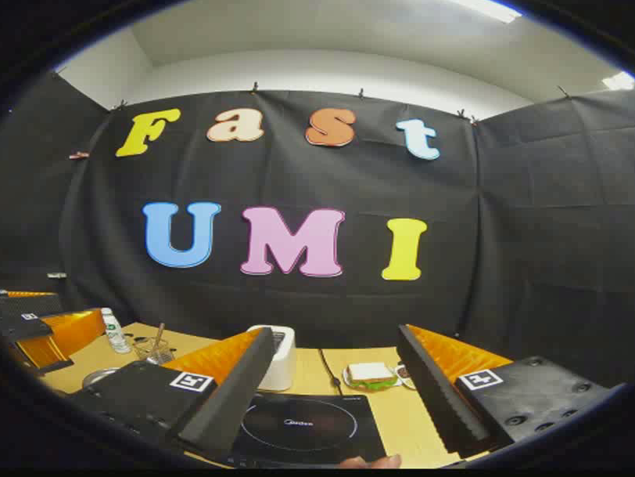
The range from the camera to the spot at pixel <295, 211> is 32.4 inches.
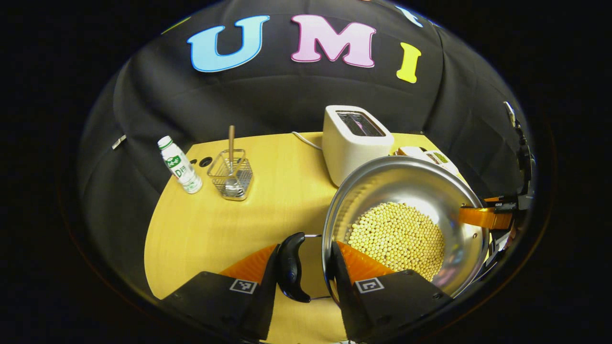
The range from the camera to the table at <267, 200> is 14.4 inches.
